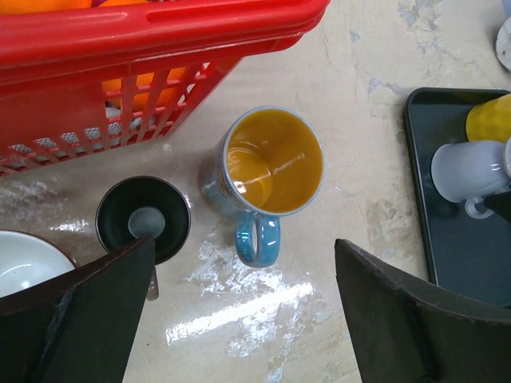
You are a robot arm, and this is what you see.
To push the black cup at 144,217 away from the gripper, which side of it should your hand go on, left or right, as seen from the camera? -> Right.
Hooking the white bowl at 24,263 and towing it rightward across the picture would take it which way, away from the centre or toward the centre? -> Toward the centre.
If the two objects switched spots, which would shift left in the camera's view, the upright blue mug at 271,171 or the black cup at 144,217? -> The upright blue mug.
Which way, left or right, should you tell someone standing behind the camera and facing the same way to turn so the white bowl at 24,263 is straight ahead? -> Left.
